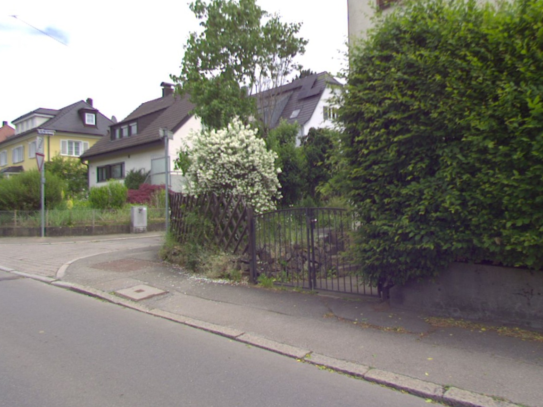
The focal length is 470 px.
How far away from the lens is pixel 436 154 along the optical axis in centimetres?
504

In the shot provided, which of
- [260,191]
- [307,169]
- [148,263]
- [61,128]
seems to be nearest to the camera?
[260,191]

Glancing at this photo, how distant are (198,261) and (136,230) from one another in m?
12.2

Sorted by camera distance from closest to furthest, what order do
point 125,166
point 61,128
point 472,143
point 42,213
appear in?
1. point 472,143
2. point 42,213
3. point 125,166
4. point 61,128

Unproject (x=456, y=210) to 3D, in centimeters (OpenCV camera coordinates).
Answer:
(185, 6, 458)

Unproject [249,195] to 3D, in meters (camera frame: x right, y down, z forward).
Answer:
(-0.36, -0.13, 8.25)

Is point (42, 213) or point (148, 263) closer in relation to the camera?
point (148, 263)

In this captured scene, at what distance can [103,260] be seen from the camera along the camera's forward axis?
39.9 ft

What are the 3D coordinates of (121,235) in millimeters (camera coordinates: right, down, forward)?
(-6168, 1262, 19945)

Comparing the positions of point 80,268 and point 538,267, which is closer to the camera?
point 538,267

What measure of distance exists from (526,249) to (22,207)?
19435mm

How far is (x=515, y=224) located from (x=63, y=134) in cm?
4337

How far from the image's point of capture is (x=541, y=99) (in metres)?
4.16

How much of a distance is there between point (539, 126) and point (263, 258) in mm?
4930

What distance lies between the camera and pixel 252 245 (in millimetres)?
7903

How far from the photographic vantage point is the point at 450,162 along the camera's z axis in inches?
193

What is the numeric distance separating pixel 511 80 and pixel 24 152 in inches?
1859

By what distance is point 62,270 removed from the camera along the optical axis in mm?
10906

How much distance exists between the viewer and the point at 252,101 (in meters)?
12.4

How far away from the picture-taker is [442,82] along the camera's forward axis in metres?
4.89

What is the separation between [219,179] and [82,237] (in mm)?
12492

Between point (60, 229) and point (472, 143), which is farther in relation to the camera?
point (60, 229)

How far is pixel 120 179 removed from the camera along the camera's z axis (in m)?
33.7
